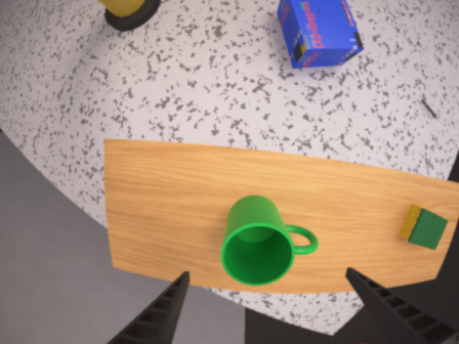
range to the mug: 277 millimeters
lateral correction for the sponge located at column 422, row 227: 272 millimeters to the right
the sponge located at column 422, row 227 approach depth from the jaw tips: 126 millimeters
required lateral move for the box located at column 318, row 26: right
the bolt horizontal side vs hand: right
